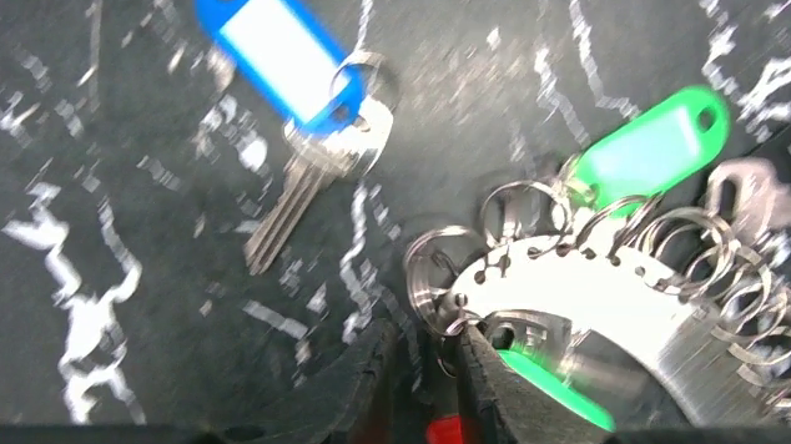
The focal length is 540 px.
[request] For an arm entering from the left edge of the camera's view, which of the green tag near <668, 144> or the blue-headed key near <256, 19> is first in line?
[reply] the blue-headed key
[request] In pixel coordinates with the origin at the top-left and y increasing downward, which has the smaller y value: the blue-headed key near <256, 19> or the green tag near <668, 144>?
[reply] the blue-headed key
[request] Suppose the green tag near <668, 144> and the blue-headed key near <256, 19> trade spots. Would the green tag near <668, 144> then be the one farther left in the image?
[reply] yes
